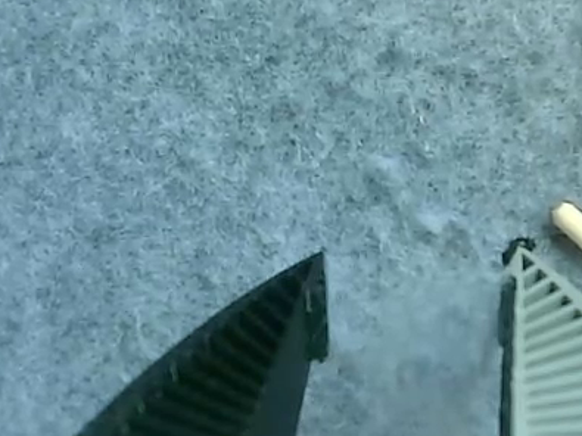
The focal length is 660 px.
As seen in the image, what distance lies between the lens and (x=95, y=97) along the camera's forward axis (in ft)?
0.532

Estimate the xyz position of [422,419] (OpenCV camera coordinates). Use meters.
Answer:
(0.029, 0.044, 0.148)

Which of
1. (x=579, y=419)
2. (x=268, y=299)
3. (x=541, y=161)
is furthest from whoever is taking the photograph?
(x=541, y=161)

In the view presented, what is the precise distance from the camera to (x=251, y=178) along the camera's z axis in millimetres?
156

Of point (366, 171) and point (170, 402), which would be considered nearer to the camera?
point (170, 402)

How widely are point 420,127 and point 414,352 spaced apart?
0.051m

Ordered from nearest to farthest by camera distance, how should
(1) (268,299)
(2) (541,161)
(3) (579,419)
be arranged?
(3) (579,419), (1) (268,299), (2) (541,161)

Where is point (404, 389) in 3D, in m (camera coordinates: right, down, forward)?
(0.025, 0.038, 0.149)

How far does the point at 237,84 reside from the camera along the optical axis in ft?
0.513

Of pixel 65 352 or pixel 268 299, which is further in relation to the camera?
pixel 65 352

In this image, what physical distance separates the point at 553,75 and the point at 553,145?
0.016 meters

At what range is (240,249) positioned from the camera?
0.512ft

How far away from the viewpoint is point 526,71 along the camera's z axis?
0.144 m

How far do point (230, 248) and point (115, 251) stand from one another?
0.090 ft

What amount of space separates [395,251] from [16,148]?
0.307 feet

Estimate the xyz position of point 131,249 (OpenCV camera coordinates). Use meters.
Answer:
(-0.037, 0.007, 0.161)

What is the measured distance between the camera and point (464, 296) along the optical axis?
5.78 inches

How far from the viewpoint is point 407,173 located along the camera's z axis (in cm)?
14.9

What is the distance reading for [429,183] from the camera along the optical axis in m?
0.148

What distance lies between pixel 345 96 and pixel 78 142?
0.065 m

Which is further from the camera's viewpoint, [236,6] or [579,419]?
[236,6]

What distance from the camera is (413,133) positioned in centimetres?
14.9
